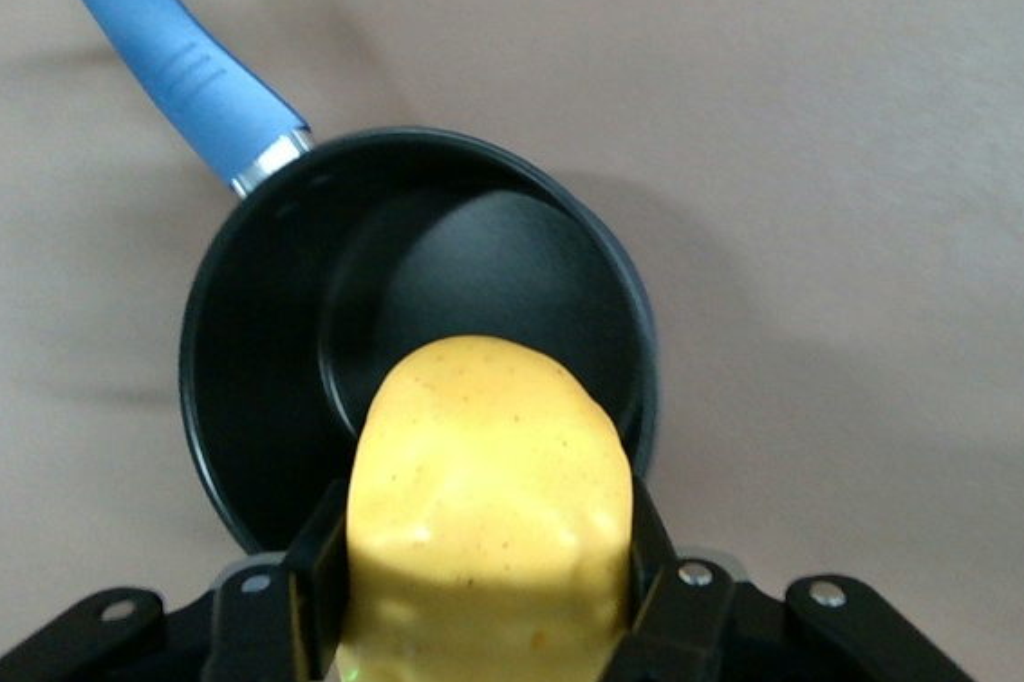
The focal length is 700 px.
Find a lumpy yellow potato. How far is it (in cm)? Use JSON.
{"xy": [488, 506], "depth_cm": 11.4}
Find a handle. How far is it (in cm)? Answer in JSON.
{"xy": [232, 118], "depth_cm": 23.9}
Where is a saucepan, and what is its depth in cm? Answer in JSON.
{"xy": [372, 244], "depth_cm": 30.7}
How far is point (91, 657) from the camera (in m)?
0.094
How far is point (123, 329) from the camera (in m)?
0.354
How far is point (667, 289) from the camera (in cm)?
28.5
